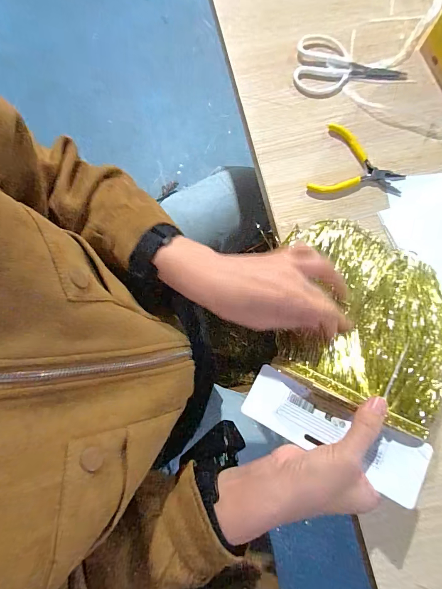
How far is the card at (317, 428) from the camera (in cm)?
31.7
